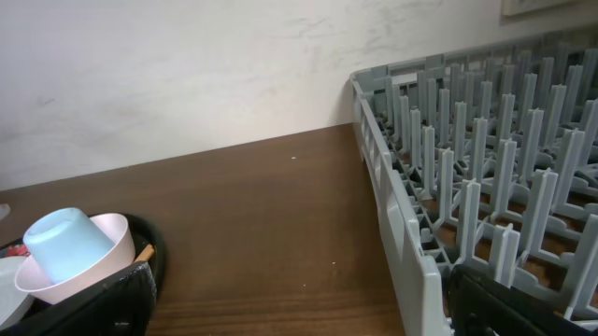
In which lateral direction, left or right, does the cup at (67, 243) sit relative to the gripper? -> left
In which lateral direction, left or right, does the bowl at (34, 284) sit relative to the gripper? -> left
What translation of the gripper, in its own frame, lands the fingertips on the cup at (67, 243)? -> left 248 mm, down 138 mm, forward 187 mm
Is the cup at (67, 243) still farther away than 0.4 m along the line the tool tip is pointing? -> no
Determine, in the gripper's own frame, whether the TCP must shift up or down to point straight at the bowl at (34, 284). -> down
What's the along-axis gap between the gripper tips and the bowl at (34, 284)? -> 169 mm
